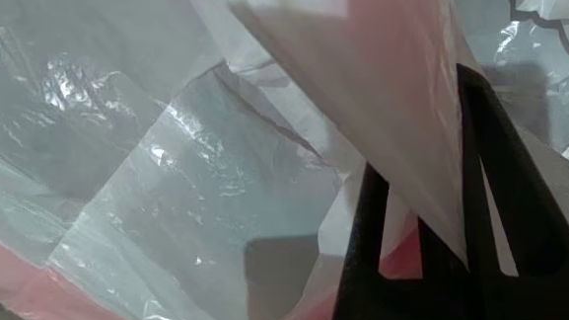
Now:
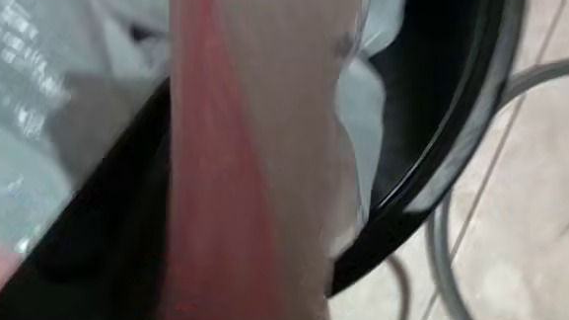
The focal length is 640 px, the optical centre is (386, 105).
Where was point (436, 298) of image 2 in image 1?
out of view
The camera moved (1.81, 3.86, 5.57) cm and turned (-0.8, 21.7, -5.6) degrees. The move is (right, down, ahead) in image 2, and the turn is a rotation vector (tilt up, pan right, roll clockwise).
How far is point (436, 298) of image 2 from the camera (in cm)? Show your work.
In image 1: out of view, so can't triangulate
Estimated depth ≈ 45.3 cm
